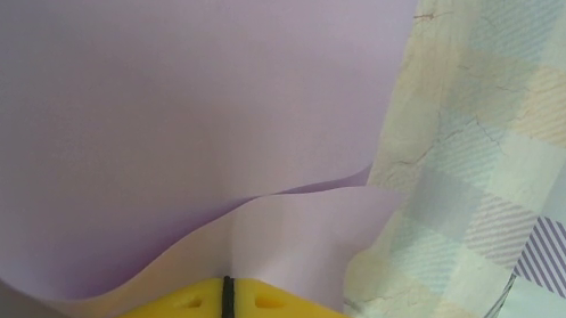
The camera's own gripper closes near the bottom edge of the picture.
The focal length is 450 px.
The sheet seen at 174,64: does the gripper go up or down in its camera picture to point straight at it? Up
